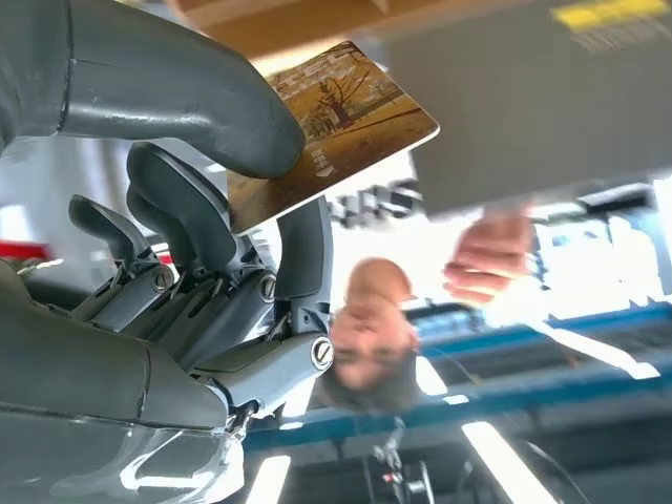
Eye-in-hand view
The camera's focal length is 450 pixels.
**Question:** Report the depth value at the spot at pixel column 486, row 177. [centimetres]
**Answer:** I'd estimate 33.9 cm.

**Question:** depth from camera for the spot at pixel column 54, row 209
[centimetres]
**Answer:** 121.0 cm or so.

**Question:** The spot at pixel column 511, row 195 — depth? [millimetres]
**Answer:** 339 mm from the camera.

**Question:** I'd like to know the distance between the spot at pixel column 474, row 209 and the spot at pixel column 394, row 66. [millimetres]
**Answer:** Just about 121 mm.

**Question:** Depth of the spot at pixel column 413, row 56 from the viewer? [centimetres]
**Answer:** It's about 34.4 cm away.

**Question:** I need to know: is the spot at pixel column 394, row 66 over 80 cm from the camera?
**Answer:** No.

